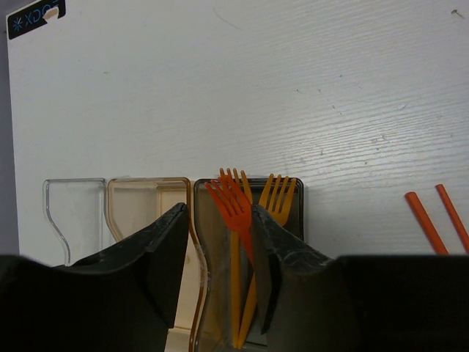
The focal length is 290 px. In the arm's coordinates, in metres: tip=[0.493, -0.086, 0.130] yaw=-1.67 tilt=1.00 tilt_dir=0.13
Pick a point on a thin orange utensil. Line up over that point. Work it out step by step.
Thin orange utensil: pixel (455, 218)
Where the gripper would land: (268, 206)
Offset right in the picture ~ 0.140 m
Offset up in the picture ~ -0.007 m
Picture right, in the arm's axes = (cos(yaw), sin(yaw)) = (cos(-1.67), sin(-1.67)) = (-0.099, -0.995)
Picture up, in the arm's axes = (-sin(yaw), cos(yaw)) = (0.995, -0.099)
Move = offset right * picture right + offset up * picture up = 0.140 * (-0.099, -0.995) + (-0.007) * (0.995, -0.099) = (-0.021, -0.139) m
Goal = tip + move = (0.493, -0.086) + (-0.021, -0.139) = (0.472, -0.225) m
Distance to move = sqrt((-0.021)**2 + (-0.139)**2) = 0.141 m
Lined up before the move (within 0.02 m)? 0.141 >= 0.02, so no
